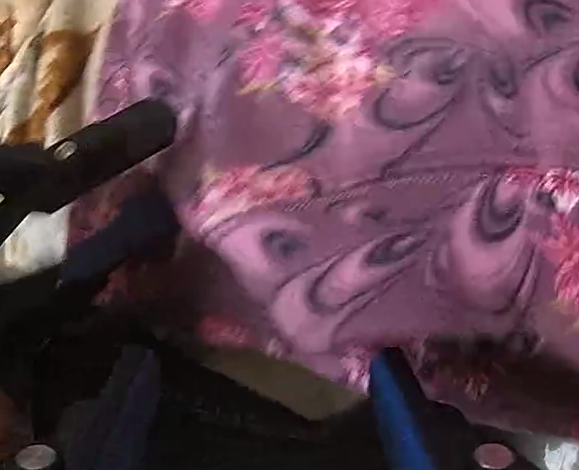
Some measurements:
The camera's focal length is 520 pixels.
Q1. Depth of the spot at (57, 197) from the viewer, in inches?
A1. Approximately 5.7 inches.

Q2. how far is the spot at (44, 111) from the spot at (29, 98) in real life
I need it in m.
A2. Approximately 0.103 meters.

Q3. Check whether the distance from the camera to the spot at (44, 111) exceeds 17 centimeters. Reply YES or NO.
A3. YES.

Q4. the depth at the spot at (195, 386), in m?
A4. Approximately 0.284 meters.

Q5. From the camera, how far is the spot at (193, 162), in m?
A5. Approximately 0.173 meters.

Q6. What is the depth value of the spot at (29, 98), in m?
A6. Approximately 0.383 meters.

